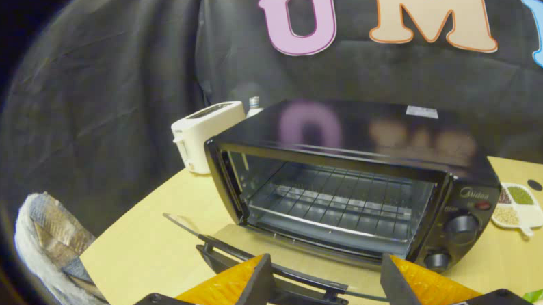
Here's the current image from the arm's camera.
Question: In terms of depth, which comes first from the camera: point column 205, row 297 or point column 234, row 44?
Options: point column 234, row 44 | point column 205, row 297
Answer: point column 205, row 297

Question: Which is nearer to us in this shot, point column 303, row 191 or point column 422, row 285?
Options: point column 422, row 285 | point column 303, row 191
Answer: point column 422, row 285

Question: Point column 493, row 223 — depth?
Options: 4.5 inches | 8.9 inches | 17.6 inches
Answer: 8.9 inches

